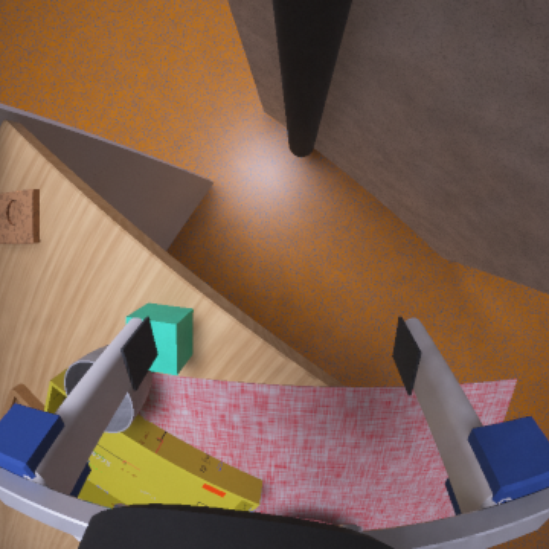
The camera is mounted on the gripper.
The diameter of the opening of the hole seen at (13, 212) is 2.5 cm.
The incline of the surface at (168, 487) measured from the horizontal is 0 deg.
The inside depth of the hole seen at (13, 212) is 0.4 cm.
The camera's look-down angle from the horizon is 79 deg.
